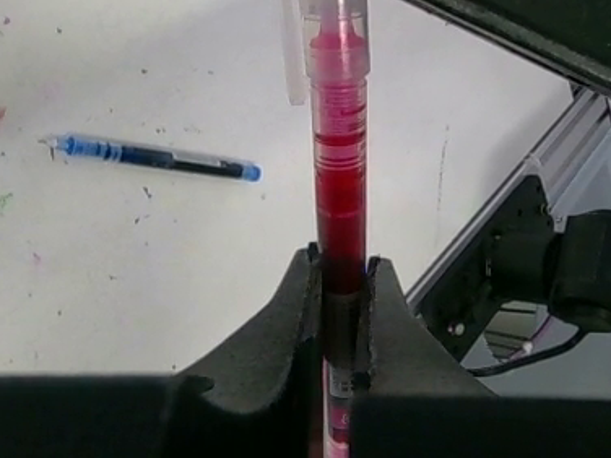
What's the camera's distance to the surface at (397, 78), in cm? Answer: 47.0 centimeters.
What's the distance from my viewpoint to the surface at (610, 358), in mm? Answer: 753 millimeters.
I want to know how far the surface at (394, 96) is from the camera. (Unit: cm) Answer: 46.8 centimeters.
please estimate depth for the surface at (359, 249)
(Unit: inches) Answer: 4.9 inches.
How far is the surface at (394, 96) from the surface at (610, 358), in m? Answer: 0.493 meters.
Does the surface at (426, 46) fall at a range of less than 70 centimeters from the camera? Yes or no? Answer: Yes.
